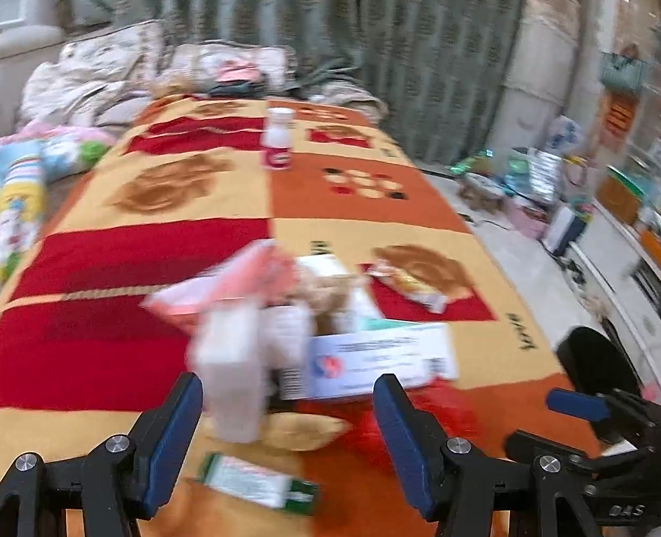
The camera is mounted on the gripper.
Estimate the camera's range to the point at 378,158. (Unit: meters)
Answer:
about 0.70 meters
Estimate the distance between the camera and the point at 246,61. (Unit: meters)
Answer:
about 1.31 meters
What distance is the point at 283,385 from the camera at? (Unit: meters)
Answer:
about 0.23 meters
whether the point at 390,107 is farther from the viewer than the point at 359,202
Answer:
yep
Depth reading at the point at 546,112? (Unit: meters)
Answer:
about 1.85 meters
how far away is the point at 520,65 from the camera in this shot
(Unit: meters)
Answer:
about 1.76 meters
